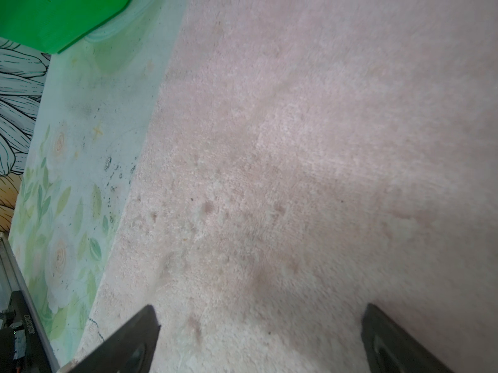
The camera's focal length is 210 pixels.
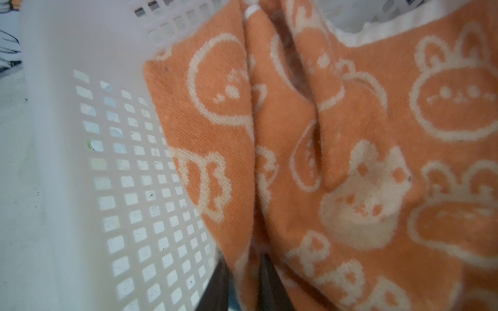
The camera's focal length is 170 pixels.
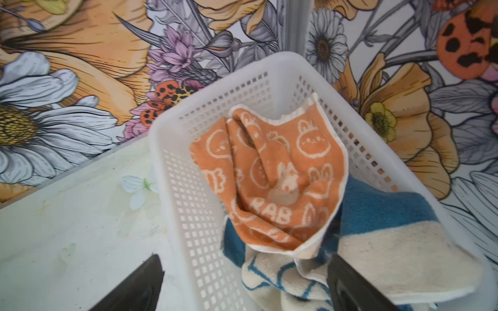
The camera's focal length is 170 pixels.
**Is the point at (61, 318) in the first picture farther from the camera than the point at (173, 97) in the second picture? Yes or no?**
Yes

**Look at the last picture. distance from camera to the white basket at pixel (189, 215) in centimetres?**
24 cm

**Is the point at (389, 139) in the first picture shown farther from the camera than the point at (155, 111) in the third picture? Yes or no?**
No

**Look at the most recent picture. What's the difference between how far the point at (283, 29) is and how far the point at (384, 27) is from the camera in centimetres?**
15 cm

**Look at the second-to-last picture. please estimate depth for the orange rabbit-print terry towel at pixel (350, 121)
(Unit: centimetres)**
10 cm

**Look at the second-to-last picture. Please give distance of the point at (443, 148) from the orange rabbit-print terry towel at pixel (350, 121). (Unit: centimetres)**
5 cm

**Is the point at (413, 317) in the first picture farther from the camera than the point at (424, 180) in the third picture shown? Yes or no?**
No

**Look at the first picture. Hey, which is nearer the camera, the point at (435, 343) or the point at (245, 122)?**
The point at (435, 343)

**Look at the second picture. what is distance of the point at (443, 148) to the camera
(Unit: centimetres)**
10 cm

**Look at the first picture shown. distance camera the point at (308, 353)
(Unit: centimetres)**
10 cm

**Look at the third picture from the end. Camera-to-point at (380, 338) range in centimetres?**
7 cm

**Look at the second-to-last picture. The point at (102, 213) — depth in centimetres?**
9 cm

